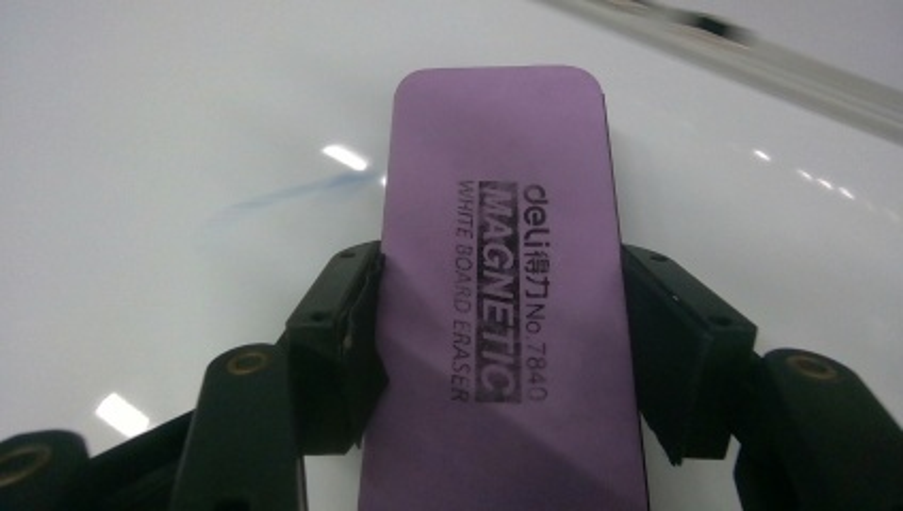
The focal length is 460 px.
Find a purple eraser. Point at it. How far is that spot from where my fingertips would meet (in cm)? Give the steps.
Where the fingertips would meet: pixel (487, 290), depth ≈ 11.2 cm
Purple eraser: pixel (503, 431), depth ≈ 7.7 cm
Ahead = object depth − fingertip depth = 7.7 − 11.2 = -3.5 cm
Right of the fingertips ≈ 0.0 cm
Down from the fingertips ≈ 2.1 cm
Straight-line distance = √(ahead² + right² + down²) = √((-3.5)² + 0.0² + 2.1²) = 4.1 cm
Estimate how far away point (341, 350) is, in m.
0.069
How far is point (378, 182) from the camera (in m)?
0.136
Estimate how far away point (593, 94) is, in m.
0.096
